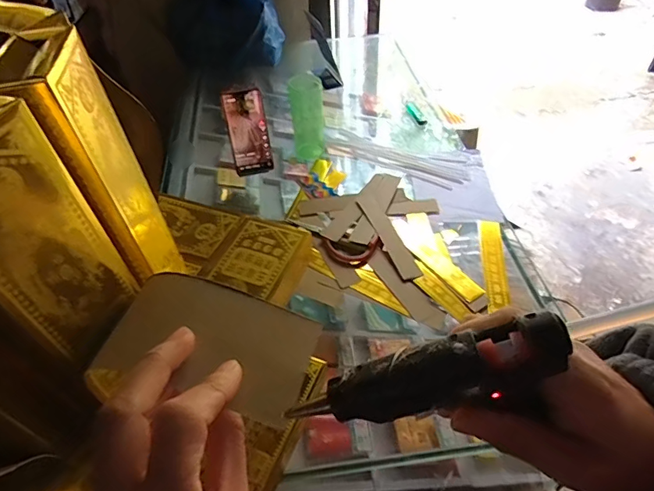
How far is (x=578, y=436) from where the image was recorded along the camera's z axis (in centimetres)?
20.6

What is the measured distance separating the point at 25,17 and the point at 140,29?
100.1cm

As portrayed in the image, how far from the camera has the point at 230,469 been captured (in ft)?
0.663

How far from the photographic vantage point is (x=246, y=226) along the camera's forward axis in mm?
410

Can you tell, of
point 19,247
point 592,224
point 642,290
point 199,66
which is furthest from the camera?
point 592,224

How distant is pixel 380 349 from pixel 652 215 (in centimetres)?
188.0

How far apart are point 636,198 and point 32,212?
248.4 centimetres

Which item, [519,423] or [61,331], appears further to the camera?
[61,331]

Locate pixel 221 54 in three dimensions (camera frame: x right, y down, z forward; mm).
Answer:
(-265, -483, 1135)

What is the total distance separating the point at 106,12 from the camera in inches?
42.70

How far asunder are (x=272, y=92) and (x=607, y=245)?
1.598m

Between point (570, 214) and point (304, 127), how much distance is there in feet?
5.071

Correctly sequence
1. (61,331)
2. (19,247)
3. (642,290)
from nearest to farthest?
(19,247)
(61,331)
(642,290)

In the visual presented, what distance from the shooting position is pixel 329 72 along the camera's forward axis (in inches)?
45.40

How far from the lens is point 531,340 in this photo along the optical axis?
17.7 centimetres

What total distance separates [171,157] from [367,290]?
1.762 ft

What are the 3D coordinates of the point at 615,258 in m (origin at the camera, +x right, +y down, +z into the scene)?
(1.213, 0.053, 1.891)

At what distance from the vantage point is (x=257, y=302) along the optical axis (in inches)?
9.95

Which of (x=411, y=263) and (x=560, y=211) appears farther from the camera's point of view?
(x=560, y=211)

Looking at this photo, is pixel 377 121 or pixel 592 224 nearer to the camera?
pixel 377 121

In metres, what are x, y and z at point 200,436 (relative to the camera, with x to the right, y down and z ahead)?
(-0.050, 0.076, 0.178)

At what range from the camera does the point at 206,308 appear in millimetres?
246

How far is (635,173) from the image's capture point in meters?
2.271
